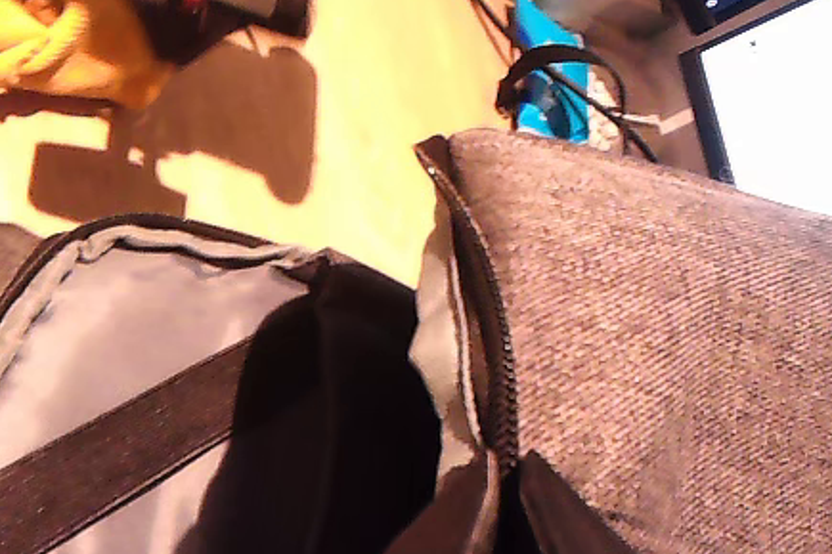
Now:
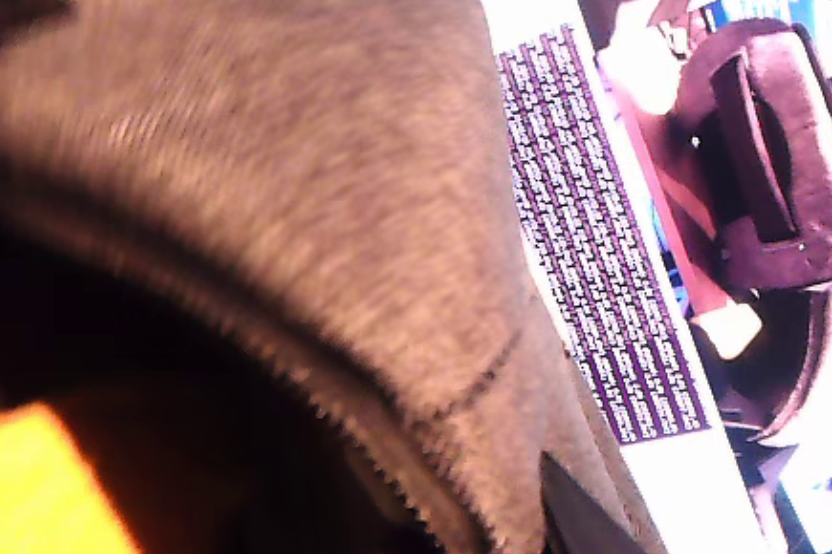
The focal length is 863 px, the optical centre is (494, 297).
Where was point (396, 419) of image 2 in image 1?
moved
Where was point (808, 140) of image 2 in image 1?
out of view
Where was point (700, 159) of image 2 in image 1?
out of view
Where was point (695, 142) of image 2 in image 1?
out of view
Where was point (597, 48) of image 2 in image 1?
out of view
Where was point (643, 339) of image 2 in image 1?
out of view
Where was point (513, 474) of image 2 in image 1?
moved
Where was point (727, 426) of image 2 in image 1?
out of view
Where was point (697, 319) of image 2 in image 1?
out of view
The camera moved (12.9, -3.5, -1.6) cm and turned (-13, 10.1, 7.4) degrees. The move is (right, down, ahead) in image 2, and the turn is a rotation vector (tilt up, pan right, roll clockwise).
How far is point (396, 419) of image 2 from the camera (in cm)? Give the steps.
Match in image 1: it moved, so can't triangulate
Estimated depth ≈ 9.2 cm
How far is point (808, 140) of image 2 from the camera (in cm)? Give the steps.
Match in image 1: out of view, so can't triangulate
Estimated depth ≈ 49.6 cm
